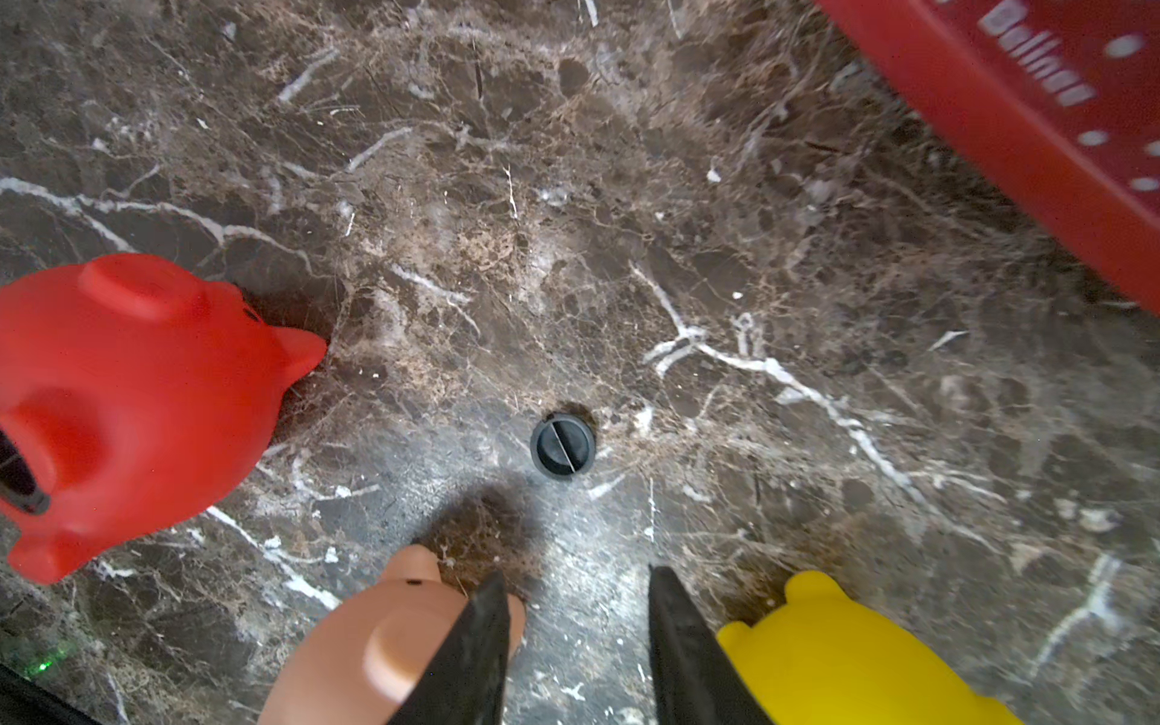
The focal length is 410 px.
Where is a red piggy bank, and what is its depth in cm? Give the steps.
Pixel: (147, 373)
Edges: (163, 259), (163, 528)
Size in the image = 528 − 259 = 269 px
Real size ≈ 10.9 cm
Distance from the camera = focal length × real size ÷ size in the image = 410 × 10.9 ÷ 269 = 16.6 cm
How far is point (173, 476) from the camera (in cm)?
16.6
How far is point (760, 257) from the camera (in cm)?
20.5
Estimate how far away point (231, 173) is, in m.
0.233
